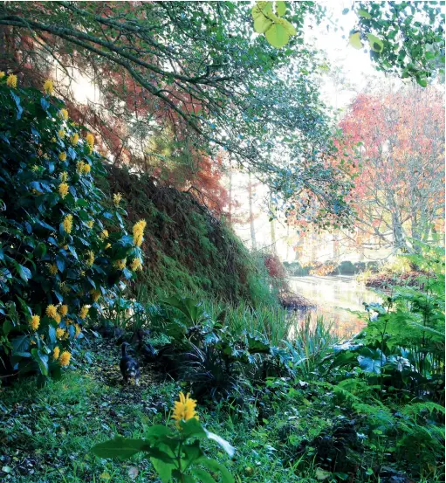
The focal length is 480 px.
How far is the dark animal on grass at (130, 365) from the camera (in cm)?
284.6
